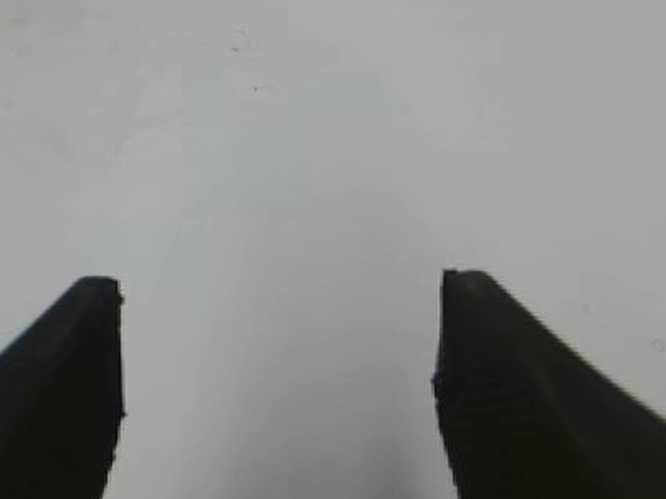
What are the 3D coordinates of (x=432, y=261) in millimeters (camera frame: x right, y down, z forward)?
(49, 6, 404)

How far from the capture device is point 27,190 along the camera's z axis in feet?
1.32

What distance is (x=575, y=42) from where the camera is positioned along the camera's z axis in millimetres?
492

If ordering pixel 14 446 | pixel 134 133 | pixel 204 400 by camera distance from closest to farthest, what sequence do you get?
pixel 14 446 < pixel 204 400 < pixel 134 133

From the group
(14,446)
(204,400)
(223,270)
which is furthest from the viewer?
(223,270)

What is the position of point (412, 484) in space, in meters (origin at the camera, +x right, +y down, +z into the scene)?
(0.032, 0.096, 0.350)

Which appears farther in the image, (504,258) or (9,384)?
(504,258)

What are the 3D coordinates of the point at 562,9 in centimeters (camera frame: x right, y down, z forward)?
(14.4, -15.1, 50.6)

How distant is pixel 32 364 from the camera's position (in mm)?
91

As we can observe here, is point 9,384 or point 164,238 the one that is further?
point 164,238

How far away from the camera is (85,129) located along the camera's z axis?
0.43m

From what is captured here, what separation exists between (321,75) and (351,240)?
0.367 ft

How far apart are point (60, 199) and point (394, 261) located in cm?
17.0

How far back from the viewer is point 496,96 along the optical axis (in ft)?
1.52

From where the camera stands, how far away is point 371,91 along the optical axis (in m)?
0.46

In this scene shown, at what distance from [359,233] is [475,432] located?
0.30m

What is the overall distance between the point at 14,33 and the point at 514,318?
432 mm

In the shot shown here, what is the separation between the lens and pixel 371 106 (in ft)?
1.49

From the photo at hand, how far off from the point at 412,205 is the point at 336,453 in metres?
0.13

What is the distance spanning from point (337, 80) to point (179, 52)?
0.09 metres

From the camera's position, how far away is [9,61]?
446mm

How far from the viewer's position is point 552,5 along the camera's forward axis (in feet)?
1.66

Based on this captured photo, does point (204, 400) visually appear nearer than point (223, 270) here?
Yes
